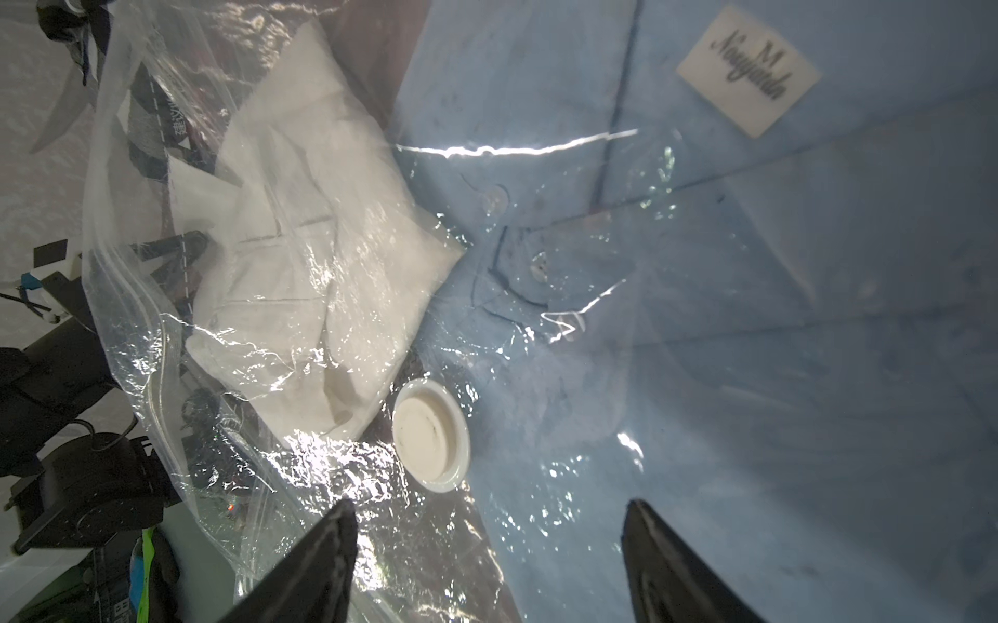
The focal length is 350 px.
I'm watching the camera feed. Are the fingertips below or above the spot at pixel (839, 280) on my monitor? Below
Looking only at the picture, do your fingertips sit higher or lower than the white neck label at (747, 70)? Lower
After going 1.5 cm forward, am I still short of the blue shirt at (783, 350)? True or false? True
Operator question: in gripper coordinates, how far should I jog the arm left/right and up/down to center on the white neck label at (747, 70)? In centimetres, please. 7.6 to the right, 10.2 up
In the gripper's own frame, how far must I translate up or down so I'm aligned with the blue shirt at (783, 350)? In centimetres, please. 2.6 up
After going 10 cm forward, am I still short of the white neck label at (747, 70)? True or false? False
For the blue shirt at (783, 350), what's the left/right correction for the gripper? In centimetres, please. 9.5 to the right
